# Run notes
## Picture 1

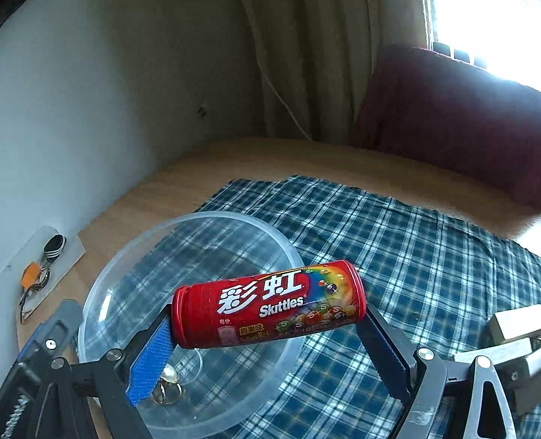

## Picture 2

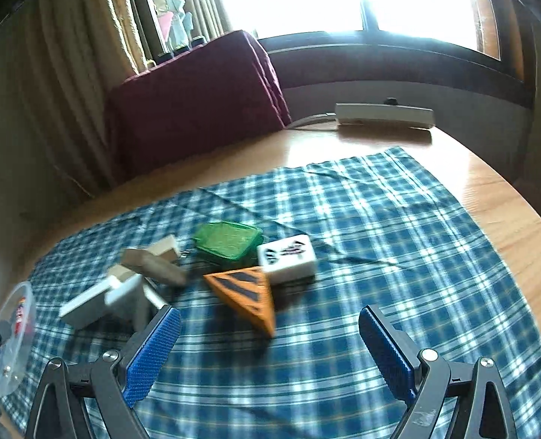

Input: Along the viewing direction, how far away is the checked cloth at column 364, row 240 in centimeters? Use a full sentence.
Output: Judging by eye, the checked cloth at column 364, row 240 is 18.1 centimetres from the camera.
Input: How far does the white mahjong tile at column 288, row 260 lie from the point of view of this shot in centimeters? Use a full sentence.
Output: Relative to the camera, the white mahjong tile at column 288, row 260 sits at a depth of 16.1 centimetres.
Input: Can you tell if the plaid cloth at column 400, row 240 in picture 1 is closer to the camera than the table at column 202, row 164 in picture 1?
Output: yes
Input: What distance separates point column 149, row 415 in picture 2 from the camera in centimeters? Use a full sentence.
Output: The camera is separated from point column 149, row 415 in picture 2 by 10.0 centimetres.
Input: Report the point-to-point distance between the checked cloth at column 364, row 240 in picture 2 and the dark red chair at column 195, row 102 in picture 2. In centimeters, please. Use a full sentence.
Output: The distance from the checked cloth at column 364, row 240 in picture 2 to the dark red chair at column 195, row 102 in picture 2 is 43.2 centimetres.
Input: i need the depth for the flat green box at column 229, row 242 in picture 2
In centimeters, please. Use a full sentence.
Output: The camera is separated from the flat green box at column 229, row 242 in picture 2 by 18.6 centimetres.
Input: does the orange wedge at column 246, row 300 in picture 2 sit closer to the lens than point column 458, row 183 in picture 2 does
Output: yes
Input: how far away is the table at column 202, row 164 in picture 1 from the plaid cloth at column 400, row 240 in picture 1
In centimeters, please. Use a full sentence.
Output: The Euclidean distance from the plaid cloth at column 400, row 240 in picture 1 to the table at column 202, row 164 in picture 1 measures 39.5 centimetres.
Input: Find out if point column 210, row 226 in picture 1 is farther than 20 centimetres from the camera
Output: yes
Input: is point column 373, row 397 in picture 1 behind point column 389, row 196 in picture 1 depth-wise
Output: no
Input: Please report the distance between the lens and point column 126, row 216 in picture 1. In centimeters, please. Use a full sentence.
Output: The range from the camera to point column 126, row 216 in picture 1 is 35.9 centimetres.
